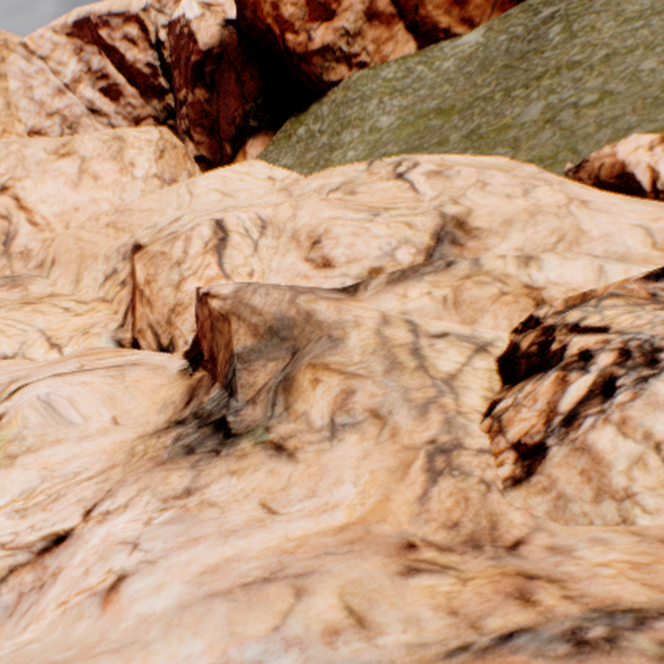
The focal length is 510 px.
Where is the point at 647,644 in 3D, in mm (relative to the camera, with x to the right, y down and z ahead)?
(1483, 1499, 2476)

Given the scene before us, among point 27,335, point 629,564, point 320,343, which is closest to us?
point 629,564

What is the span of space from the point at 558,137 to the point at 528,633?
18888mm

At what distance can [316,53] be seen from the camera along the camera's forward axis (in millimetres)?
35473

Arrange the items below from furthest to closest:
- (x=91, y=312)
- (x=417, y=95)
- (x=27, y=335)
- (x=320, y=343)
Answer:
(x=417, y=95) > (x=91, y=312) > (x=27, y=335) > (x=320, y=343)

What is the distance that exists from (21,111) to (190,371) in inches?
2471

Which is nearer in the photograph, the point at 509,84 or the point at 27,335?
the point at 27,335

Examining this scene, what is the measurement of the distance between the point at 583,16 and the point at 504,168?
1327 centimetres

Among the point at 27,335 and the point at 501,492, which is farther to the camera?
the point at 27,335

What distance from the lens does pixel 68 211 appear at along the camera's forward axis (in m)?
27.7

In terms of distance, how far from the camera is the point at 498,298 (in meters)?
9.73

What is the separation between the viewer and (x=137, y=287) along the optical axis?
13669 mm

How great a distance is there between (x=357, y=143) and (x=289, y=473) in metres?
25.9

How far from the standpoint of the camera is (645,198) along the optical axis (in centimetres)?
1376

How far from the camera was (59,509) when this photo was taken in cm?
714

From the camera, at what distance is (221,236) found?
1337cm

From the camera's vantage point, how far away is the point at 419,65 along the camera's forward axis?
32.7 meters

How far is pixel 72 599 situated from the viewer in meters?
4.84

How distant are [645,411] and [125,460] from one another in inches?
297

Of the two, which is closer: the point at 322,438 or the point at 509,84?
the point at 322,438

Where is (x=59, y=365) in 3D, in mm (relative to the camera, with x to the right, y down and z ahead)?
(-7002, 864, 12168)

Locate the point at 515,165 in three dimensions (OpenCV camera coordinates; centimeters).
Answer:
(570, -517, 1784)

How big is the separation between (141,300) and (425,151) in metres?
15.8
